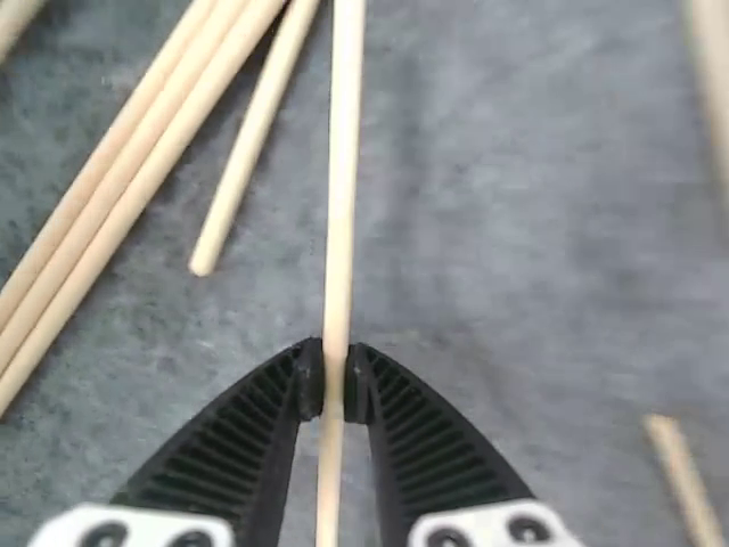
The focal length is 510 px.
z offset the spot at pixel (628, 474) from the spot at pixel (57, 226): 1.2 inches.
deeper of the spot at pixel (236, 70) and the spot at pixel (526, 293): The spot at pixel (526, 293).
dist the spot at pixel (29, 471) to the spot at pixel (526, 293): 6.0 inches.
the spot at pixel (29, 471) distance to camera: 5.9 inches.
the spot at pixel (492, 284) distance from lens: 5.5 inches.
depth reading for the spot at pixel (267, 138): 5.0 inches.
